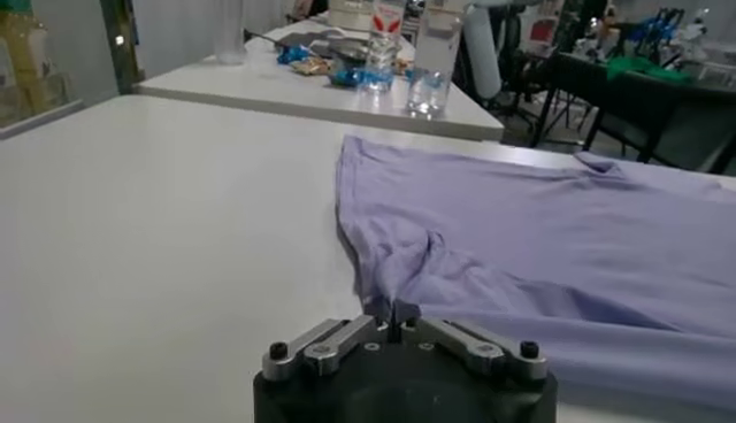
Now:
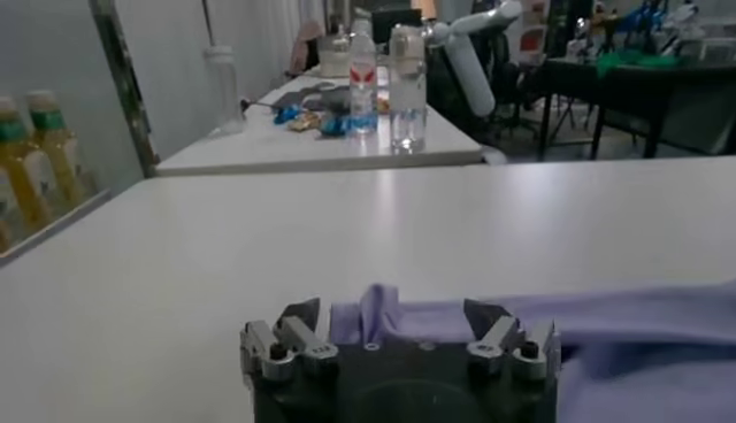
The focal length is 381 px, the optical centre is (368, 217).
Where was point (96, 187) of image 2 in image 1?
[66, 95]
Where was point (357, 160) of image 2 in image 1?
[367, 116]
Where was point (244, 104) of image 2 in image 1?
[246, 34]
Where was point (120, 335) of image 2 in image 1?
[80, 274]
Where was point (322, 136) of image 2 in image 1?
[331, 84]
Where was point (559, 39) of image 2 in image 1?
[570, 35]
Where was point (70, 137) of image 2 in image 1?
[38, 27]
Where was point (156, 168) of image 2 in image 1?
[140, 85]
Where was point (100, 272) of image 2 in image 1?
[62, 193]
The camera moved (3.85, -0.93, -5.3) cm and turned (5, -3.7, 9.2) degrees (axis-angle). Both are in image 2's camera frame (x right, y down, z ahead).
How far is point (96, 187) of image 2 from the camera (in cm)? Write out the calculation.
Same point in image 1: (66, 95)
Lens distortion: small
Corrected for the turn = (66, 95) rotated by (-5, 3.7, -9.2) degrees = (97, 180)
Parallax in y = 180 - 187 = -7 px, too small to triangulate
Depth by eye: about 70.2 cm
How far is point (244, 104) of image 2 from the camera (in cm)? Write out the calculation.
Same point in image 1: (246, 34)
Lens distortion: small
Corrected for the turn = (246, 34) rotated by (-5, 3.7, -9.2) degrees = (253, 95)
Parallax in x = 253 - 244 = 9 px, too small to triangulate
Depth by eye: about 106.6 cm
